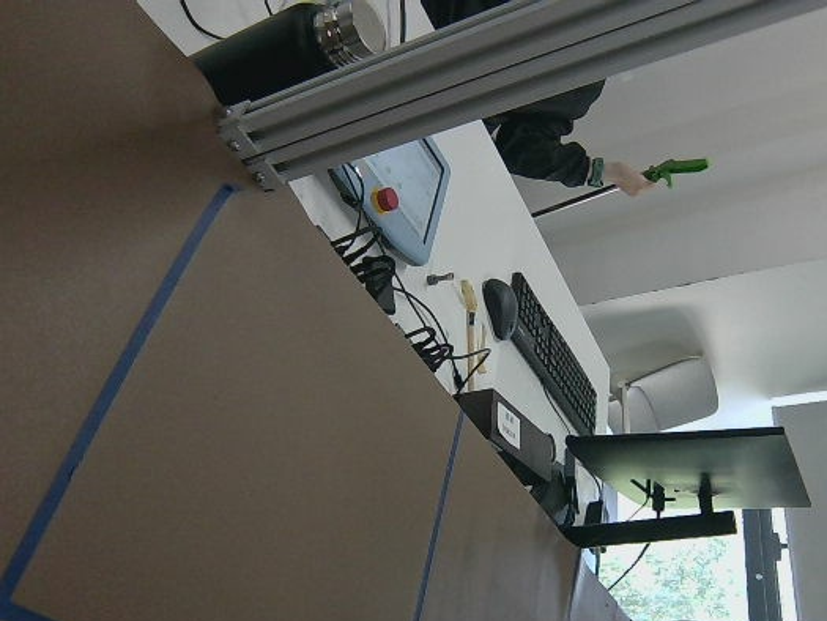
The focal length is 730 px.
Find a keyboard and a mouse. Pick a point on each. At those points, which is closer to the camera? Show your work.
Keyboard: at (537, 338), depth ≈ 140.9 cm
Mouse: at (498, 295), depth ≈ 124.8 cm
Compare the depths: 124.8 < 140.9
Closer to the camera: mouse
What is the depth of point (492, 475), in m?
0.945
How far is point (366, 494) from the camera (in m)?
0.695
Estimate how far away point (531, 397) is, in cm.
137.5
